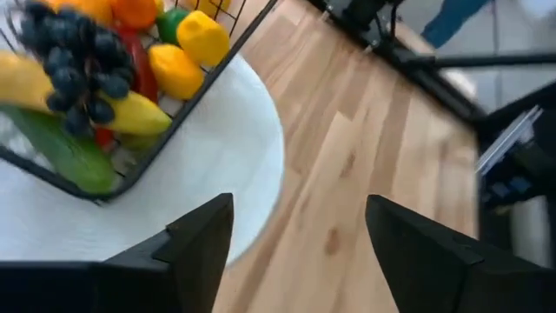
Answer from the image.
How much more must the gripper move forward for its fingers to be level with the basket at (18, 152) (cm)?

13.7 cm

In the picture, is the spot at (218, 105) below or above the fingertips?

above

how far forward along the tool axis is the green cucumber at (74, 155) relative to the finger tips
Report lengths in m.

0.128 m

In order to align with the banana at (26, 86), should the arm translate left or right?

left

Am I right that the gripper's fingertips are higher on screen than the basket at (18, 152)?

no

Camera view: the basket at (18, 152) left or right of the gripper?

left

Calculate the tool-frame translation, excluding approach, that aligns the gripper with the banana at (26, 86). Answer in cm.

19.7 cm to the left / 3.6 cm up

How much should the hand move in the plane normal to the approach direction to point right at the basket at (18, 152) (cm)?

24.3 cm to the left / 2.4 cm down

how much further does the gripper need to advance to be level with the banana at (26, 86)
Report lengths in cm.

11.4 cm

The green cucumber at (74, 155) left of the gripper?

yes

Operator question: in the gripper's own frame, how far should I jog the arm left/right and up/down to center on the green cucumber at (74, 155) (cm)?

18.7 cm to the left / 2.3 cm down

